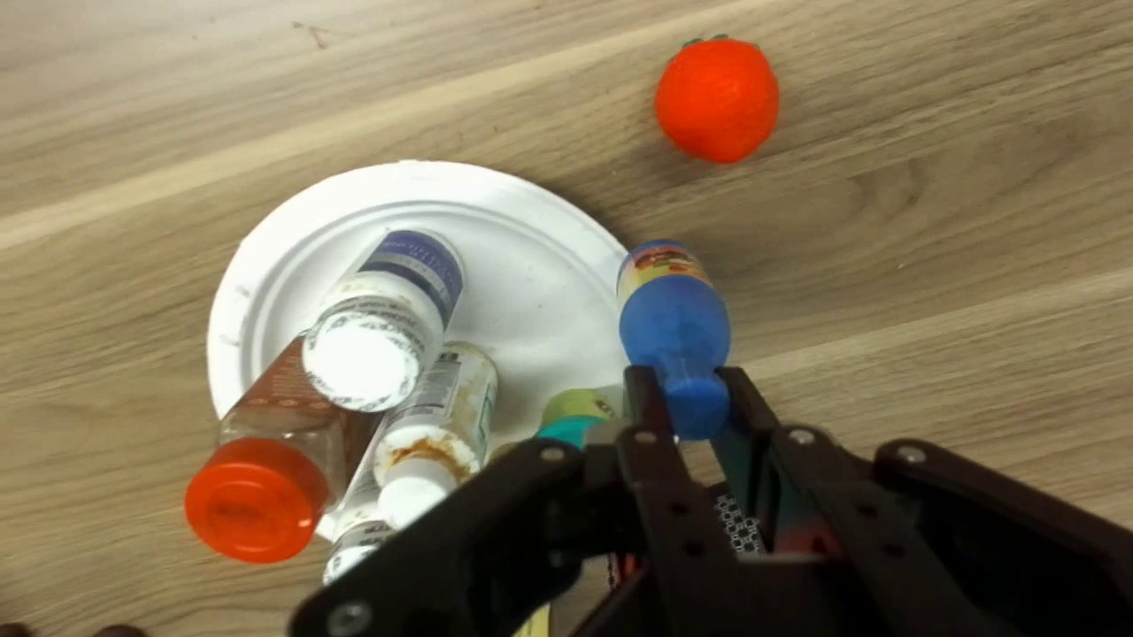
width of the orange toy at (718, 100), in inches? 1.7 in
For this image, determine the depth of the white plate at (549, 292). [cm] 29.7 cm
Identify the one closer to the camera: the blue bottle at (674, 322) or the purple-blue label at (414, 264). the blue bottle
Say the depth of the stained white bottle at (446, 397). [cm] 26.1 cm
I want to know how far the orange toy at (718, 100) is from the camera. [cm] 22.5 cm
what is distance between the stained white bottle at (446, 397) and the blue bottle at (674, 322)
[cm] 11.3 cm
